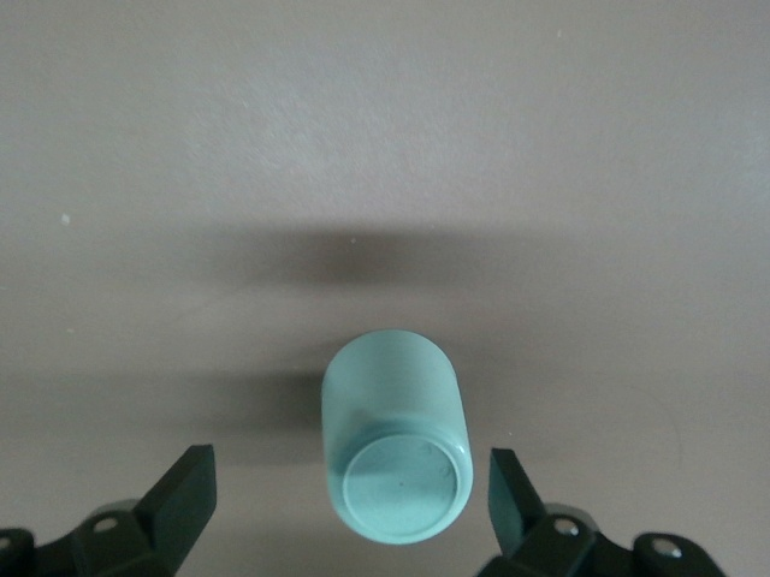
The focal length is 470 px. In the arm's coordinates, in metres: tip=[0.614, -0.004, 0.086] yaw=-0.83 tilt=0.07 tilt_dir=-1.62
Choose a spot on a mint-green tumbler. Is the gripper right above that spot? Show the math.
Mint-green tumbler: pixel (400, 468)
Going straight down, the gripper lands at: (357, 458)
Offset right in the image: about 0.016 m
Offset up in the image: about -0.005 m
Image right, in the arm's axes = (cos(yaw), sin(yaw)) = (cos(-0.83), sin(-0.83)) = (0.675, -0.738)
Image up, in the arm's axes = (-sin(yaw), cos(yaw)) = (0.738, 0.675)
Move = offset right * image right + offset up * image up = 0.016 * (0.675, -0.738) + (-0.005) * (0.738, 0.675) = (0.007, -0.015) m
New position = tip + move = (0.614, -0.004) + (0.007, -0.015) = (0.621, -0.019) m
Length of the move = sqrt(0.007^2 + (-0.015)^2) = 0.017 m
Lined up (within 0.02 m)? 0.017 < 0.02, so yes
